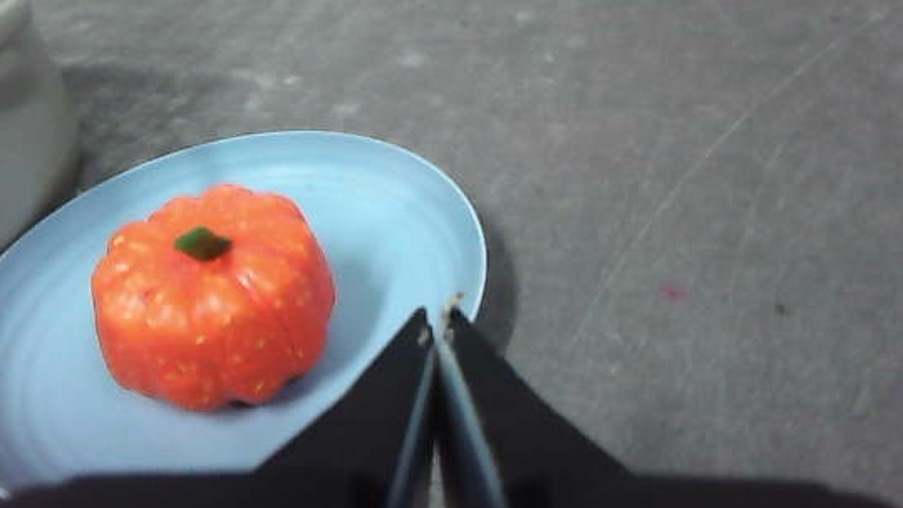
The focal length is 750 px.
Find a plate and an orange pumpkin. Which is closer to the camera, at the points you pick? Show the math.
Plate: pixel (34, 411), depth ~ 26.7 cm
Orange pumpkin: pixel (213, 292), depth ~ 23.6 cm
Comparison: 23.6 < 26.7
Closer to the camera: orange pumpkin
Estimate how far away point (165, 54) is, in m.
0.515
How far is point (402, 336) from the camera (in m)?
0.115
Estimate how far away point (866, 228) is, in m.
0.302
